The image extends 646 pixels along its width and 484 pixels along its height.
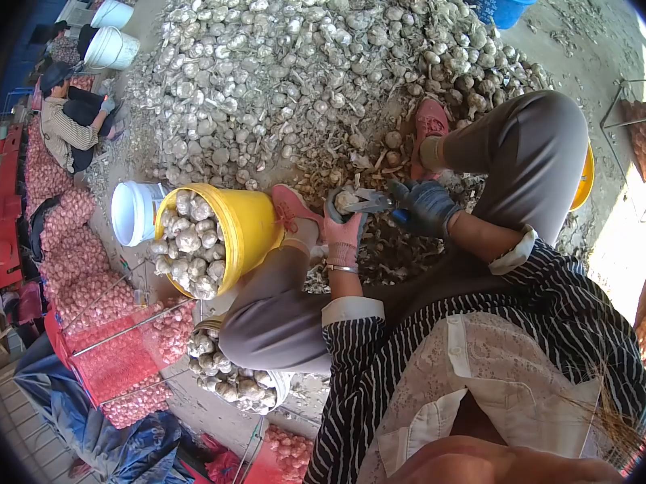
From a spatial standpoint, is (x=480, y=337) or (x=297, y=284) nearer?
(x=480, y=337)

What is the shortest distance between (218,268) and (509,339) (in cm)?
55.1

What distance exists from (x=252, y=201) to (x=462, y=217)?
532mm

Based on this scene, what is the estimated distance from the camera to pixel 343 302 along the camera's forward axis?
42.6 centimetres

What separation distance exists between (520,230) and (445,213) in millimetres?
143

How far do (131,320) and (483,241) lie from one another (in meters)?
1.76

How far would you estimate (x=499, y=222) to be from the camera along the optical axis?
0.34m

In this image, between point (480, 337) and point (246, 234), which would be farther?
point (246, 234)

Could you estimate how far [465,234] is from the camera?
36.0 cm

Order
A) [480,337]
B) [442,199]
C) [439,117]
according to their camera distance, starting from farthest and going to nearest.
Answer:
[439,117], [442,199], [480,337]

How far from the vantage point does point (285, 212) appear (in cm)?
71.8

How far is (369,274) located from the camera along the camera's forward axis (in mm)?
748

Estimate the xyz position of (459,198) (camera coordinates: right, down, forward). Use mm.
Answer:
(393, -124, 630)

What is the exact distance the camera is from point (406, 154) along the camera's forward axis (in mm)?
636

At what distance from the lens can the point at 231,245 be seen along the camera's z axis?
20.66 inches

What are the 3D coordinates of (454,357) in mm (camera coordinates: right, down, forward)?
(145, 129, 226)

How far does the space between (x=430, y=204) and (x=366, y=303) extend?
205 mm

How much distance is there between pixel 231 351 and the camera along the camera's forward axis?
43.6 centimetres

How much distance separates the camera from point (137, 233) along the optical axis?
29.40 inches

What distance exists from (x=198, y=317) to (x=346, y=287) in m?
0.90

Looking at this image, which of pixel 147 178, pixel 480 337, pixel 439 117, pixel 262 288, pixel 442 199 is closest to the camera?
pixel 480 337

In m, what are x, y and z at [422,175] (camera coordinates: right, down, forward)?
(0.264, -0.176, 0.603)

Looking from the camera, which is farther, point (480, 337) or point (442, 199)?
point (442, 199)
